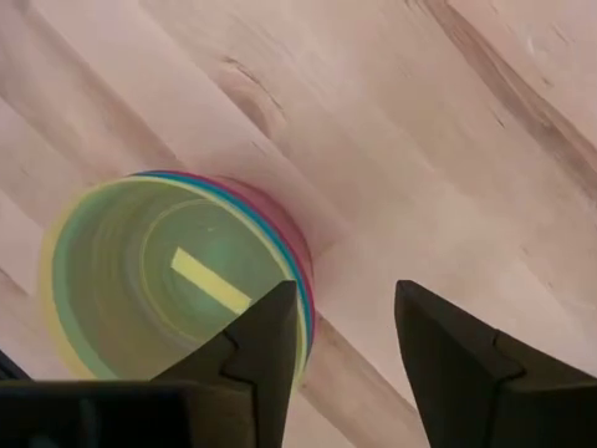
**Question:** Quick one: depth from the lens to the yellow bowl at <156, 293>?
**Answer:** From the look of it, the yellow bowl at <156, 293> is 210 mm from the camera.

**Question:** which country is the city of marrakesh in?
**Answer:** morocco

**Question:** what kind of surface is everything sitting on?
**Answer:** it's a light wood surface with visible grain.

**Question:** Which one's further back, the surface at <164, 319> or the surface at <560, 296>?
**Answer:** When the surface at <164, 319> and the surface at <560, 296> are compared by camera distance, the farther is the surface at <164, 319>.

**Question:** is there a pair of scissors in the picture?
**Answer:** no, there isn't

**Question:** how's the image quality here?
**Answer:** it's a bit soft and blurry, but the main things are easy to make out.

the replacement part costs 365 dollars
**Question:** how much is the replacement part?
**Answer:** 365 dollars

